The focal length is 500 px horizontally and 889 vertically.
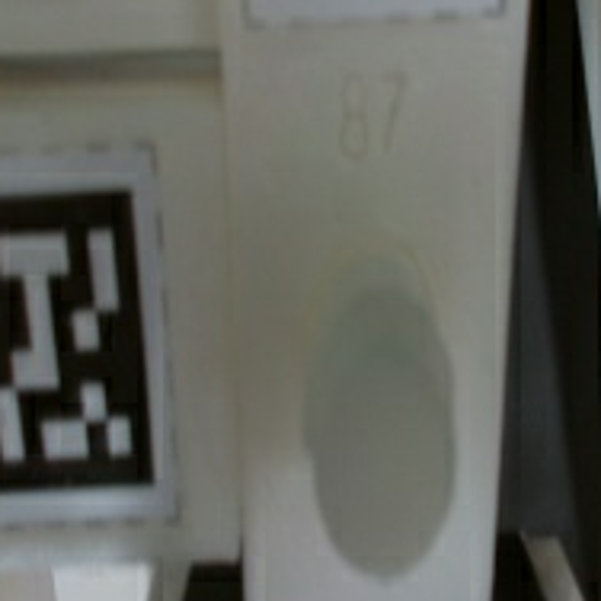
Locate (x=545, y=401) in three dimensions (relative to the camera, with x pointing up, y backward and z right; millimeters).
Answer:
(-19, -163, 80)

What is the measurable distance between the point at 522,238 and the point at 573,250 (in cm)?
1.6

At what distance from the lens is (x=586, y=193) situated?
5.94 inches

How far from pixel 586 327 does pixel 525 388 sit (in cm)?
2.2

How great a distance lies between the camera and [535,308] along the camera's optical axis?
15.8 centimetres

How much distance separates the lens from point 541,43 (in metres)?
0.143

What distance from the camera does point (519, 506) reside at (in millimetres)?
170

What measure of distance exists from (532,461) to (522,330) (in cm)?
2.7

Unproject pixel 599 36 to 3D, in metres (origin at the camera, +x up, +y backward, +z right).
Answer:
(0.040, -0.133, 0.080)

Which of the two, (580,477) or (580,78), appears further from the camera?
(580,477)

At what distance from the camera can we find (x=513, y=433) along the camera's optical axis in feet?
0.542

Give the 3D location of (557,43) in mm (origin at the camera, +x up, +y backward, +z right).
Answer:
(42, -143, 74)

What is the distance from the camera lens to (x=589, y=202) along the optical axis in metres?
0.151

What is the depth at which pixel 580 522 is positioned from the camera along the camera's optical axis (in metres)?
0.171

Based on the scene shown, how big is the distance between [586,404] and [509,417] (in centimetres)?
2.5

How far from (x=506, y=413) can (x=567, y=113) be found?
56 millimetres

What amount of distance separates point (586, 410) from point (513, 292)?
36 millimetres

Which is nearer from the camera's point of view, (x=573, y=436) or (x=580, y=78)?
(x=580, y=78)

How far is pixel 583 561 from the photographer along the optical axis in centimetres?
17.4

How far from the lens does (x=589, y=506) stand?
0.170m
